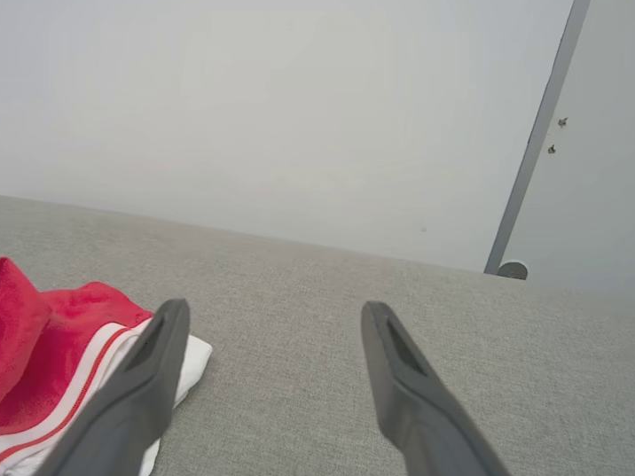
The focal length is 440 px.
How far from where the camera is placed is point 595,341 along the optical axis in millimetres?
371

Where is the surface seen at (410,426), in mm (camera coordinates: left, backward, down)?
(-17, -81, 35)

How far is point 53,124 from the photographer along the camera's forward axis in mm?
703

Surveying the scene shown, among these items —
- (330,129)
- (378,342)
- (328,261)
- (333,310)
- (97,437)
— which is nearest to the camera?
(97,437)

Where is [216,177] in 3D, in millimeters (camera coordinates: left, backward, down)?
(161, -695, -97)

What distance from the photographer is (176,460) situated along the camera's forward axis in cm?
22.4

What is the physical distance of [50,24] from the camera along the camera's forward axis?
2.071 feet

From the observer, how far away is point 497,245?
681 millimetres

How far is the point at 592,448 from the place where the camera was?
26.7 centimetres

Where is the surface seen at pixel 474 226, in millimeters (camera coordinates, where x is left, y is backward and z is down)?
(-224, -660, -16)

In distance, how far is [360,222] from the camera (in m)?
0.687

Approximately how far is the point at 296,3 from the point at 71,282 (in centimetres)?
43.8

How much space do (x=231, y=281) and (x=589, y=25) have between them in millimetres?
548

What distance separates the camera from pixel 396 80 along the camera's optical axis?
0.592 m

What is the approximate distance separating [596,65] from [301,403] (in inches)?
23.32

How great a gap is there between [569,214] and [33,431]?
2.388 ft

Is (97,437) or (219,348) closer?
(97,437)

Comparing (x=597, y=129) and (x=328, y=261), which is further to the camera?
(x=597, y=129)

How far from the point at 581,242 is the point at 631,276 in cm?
9.6

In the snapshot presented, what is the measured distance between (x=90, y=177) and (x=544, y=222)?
747 millimetres

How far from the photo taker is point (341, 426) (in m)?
0.257

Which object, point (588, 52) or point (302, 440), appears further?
point (588, 52)

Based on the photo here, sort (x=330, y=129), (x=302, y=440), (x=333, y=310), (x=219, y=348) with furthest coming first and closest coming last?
(x=330, y=129), (x=333, y=310), (x=219, y=348), (x=302, y=440)
